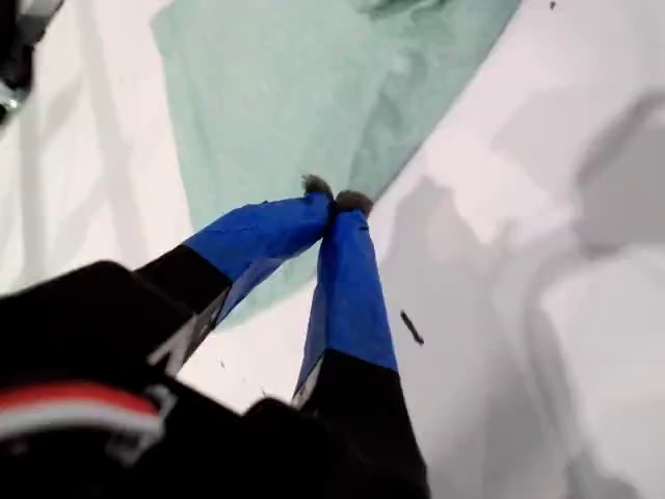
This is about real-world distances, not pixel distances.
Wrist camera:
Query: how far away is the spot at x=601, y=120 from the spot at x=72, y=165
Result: Roughly 40.2 cm in a straight line.
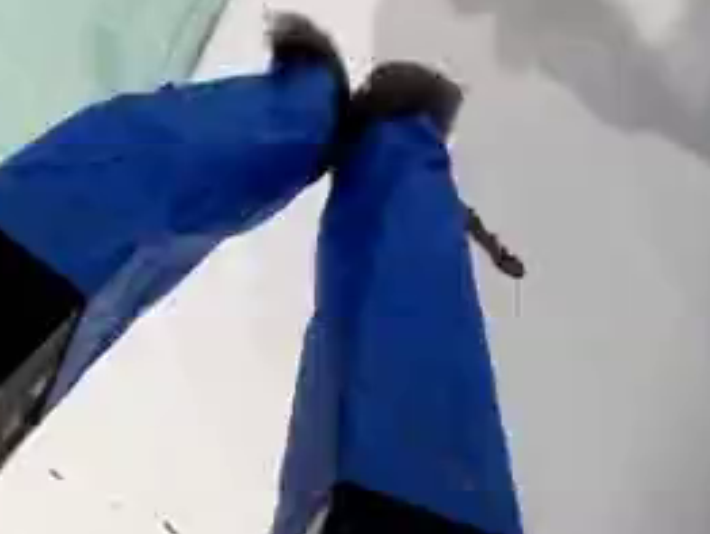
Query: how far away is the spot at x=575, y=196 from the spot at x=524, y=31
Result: Roughly 2.4 cm in a straight line.
